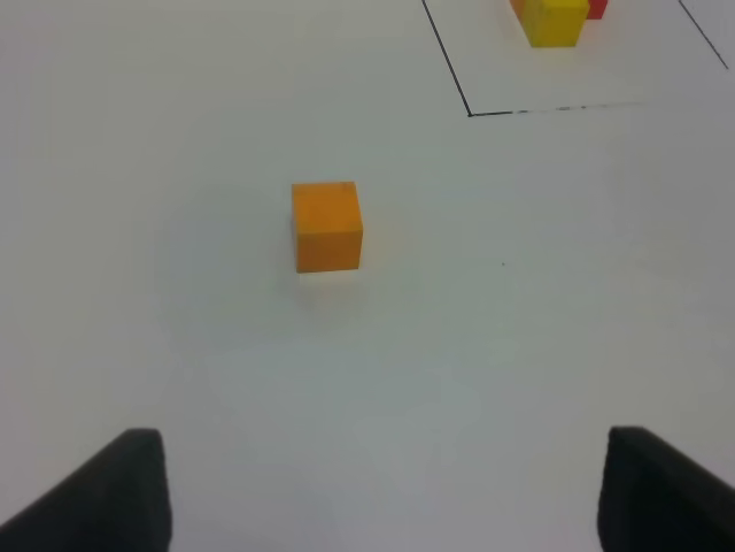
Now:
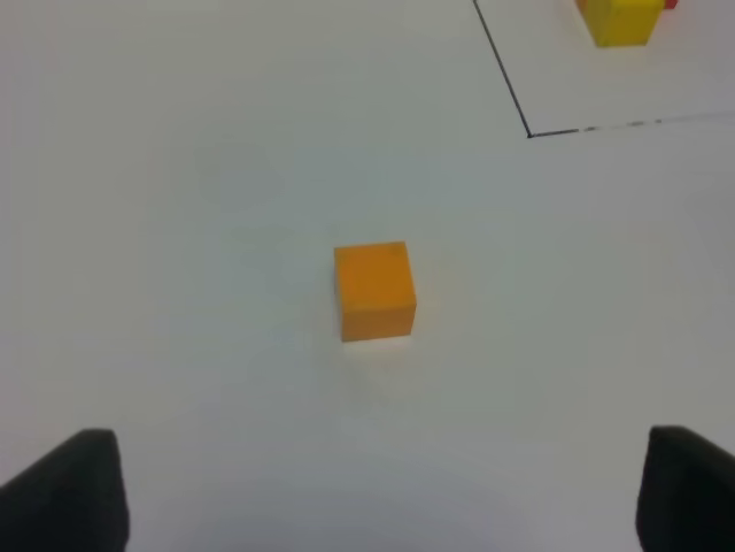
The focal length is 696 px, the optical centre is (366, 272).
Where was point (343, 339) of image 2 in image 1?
[298, 270]
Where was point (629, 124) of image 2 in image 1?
[558, 108]
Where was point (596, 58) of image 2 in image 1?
[530, 56]
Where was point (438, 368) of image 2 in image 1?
[382, 296]
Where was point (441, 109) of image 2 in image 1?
[393, 91]
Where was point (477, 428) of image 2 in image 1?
[415, 344]
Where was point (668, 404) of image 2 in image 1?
[586, 328]
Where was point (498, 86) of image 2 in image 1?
[444, 75]
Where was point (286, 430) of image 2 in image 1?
[242, 343]
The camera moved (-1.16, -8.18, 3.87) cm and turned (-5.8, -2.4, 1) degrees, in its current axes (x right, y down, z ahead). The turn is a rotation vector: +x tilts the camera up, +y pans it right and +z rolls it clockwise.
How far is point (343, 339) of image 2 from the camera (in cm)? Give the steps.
Match in image 1: (298, 270)
Lens distortion: small
Without the rotation = (298, 270) rotated by (5.8, 2.4, -1) degrees = (326, 200)
Disparity in y = 200 − 339 = -139 px
Pixels from centre = 200 − 272 = -72 px
Depth = (focal length × move down − pixels from centre × move ahead) / disparity = (696 × (-8.18) − (-72) × 3.87) / (-139) = (-5693.28 − (-278.64)) / (-139) = -5414.64 / (-139) = 39.0 cm
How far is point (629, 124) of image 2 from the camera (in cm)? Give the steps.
Match in image 1: (558, 108)
Lens distortion: small
Without the rotation = (558, 108) rotated by (5.8, 2.4, -1) degrees = (592, 25)
Disparity in y = 25 − 124 = -99 px
Pixels from centre = 25 − 272 = -247 px
Depth = (focal length × move down − pixels from centre × move ahead) / disparity = (696 × (-8.18) − (-247) × 3.87) / (-99) = (-5693.28 − (-955.89)) / (-99) = -4737.39 / (-99) = 47.9 cm
